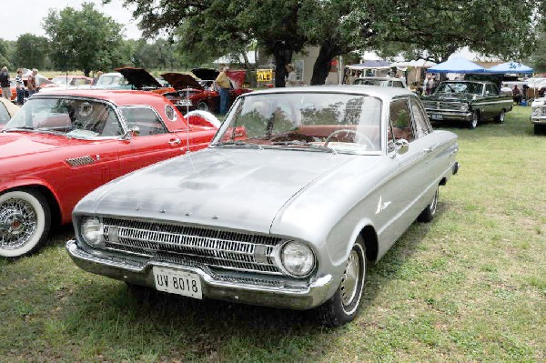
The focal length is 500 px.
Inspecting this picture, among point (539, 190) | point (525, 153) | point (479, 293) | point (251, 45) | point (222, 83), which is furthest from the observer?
point (251, 45)

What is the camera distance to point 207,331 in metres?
3.29

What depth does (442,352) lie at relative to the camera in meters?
3.08

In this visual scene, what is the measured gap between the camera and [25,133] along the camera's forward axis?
535cm

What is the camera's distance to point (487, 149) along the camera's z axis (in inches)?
459

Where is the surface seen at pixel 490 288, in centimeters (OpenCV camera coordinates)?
(174, 86, 401)

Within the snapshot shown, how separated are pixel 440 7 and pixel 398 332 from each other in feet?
47.4

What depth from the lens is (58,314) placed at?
11.7 feet

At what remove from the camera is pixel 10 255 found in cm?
445

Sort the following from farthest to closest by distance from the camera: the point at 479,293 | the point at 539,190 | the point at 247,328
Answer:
the point at 539,190 → the point at 479,293 → the point at 247,328

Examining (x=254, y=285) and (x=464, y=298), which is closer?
(x=254, y=285)

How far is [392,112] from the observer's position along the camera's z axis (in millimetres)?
4332

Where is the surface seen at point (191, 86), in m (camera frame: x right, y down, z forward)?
(-2.91, -3.38, 17.94)

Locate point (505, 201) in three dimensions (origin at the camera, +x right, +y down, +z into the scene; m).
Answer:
(3.13, 0.27, 6.76)

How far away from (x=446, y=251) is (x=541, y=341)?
65.3 inches

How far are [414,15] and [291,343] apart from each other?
1472cm

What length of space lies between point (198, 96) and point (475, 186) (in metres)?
11.5

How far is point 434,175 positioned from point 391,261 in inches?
48.8

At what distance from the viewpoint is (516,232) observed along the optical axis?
5441 millimetres

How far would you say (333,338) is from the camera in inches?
126

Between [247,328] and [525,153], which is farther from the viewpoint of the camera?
[525,153]

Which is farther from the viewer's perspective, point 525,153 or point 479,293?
point 525,153

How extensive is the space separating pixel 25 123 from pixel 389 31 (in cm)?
1271
